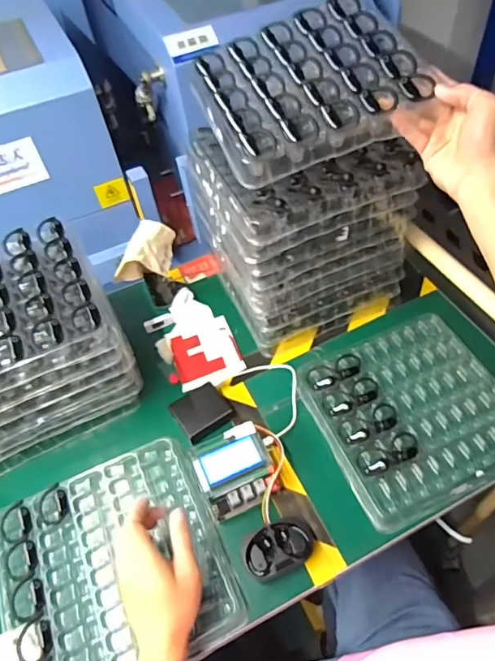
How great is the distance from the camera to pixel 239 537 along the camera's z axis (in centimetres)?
58.6

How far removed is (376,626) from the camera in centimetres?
67.0

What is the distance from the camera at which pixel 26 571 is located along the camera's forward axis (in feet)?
1.883

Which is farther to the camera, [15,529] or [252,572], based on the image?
[15,529]

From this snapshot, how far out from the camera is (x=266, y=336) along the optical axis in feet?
2.432

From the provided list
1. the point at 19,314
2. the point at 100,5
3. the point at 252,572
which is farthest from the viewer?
the point at 100,5

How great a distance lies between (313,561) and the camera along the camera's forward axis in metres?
0.564

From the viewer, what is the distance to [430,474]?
1.994 feet

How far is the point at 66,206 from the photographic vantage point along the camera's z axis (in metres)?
0.869

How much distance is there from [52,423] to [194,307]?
0.981 feet

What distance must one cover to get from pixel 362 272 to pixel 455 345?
0.599 ft

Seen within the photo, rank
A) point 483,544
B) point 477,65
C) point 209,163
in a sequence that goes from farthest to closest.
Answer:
point 477,65, point 483,544, point 209,163

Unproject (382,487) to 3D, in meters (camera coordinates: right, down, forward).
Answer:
(0.172, 0.200, 0.588)

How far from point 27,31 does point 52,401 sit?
64.8cm

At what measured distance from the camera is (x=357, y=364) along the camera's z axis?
27.96 inches

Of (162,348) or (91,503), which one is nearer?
(91,503)

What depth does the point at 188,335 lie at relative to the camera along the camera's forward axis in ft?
2.625

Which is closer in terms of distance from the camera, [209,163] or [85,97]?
[209,163]

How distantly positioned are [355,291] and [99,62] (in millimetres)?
894

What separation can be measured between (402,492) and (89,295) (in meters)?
0.481

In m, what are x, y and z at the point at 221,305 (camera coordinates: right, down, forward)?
(-0.046, -0.043, 0.827)

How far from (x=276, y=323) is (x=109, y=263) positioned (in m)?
0.291

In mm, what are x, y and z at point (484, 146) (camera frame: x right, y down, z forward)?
(246, -190, 486)
